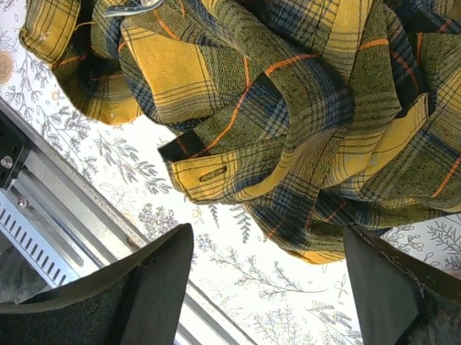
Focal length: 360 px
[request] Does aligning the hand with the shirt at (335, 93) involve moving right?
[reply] Yes.
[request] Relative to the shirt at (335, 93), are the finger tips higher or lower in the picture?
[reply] Lower.
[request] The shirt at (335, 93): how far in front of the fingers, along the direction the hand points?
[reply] 4.6 cm forward.
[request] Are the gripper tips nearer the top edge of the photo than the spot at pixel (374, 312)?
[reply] Yes.
